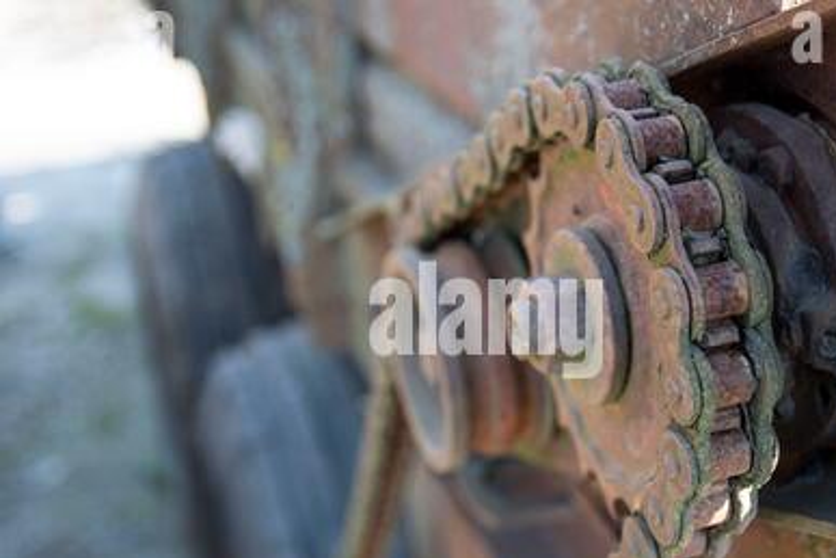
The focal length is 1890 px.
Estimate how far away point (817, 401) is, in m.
1.283
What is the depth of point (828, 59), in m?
1.248
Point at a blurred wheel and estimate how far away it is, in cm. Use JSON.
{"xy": [197, 271], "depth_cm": 298.2}
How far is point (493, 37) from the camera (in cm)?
171.5
